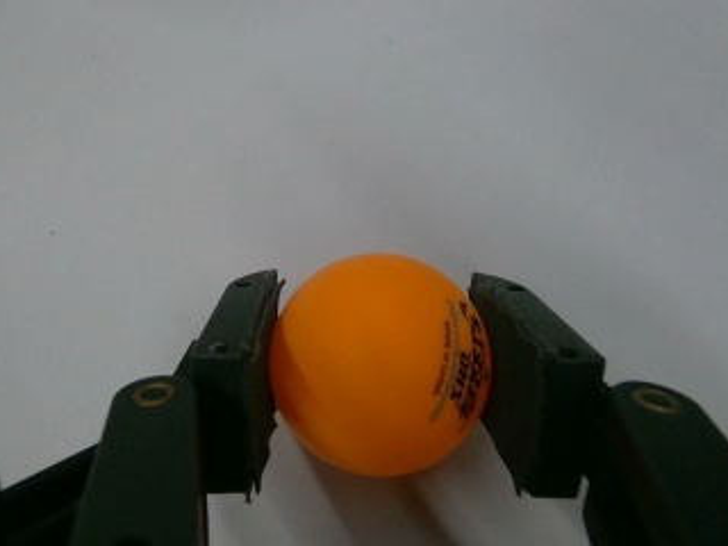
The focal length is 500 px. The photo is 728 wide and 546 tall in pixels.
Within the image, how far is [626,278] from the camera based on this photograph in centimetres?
13.1

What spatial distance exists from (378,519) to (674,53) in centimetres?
17.3

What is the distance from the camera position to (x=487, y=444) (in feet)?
0.366

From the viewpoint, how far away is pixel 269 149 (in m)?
0.150

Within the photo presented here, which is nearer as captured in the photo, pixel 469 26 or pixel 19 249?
pixel 19 249

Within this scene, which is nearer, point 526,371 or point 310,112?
point 526,371

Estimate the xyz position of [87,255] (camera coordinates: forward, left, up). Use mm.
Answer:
(131, 76, 5)

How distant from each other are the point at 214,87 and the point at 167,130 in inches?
0.91

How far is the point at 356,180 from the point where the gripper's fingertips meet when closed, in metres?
0.046

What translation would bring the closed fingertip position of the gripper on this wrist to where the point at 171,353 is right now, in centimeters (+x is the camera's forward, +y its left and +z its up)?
(0.6, 4.7, -1.3)

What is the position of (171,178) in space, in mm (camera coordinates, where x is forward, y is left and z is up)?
(144, 58, 28)

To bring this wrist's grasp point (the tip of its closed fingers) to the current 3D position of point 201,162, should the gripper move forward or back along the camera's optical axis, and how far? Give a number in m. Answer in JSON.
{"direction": "forward", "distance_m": 0.034}

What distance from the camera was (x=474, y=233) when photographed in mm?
137

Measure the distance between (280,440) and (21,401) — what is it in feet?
0.208

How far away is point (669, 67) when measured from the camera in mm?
168

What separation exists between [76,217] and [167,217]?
27 millimetres

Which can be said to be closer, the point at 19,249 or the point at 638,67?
the point at 19,249

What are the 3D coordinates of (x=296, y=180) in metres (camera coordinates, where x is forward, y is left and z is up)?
(0.144, 0.020, 0.027)

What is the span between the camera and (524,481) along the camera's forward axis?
0.074 m

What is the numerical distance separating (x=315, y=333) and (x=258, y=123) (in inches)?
4.15

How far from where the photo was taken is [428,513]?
0.104 m

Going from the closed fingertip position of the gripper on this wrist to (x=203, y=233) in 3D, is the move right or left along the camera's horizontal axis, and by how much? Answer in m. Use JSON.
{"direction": "left", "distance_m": 0.044}

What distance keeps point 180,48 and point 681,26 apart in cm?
17.4

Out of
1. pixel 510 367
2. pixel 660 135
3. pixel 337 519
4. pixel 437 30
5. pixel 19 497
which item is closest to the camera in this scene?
pixel 19 497

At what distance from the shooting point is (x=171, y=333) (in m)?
0.121

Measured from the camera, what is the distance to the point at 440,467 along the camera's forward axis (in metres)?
0.109

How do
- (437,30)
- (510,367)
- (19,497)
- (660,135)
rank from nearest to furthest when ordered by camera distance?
1. (19,497)
2. (510,367)
3. (660,135)
4. (437,30)
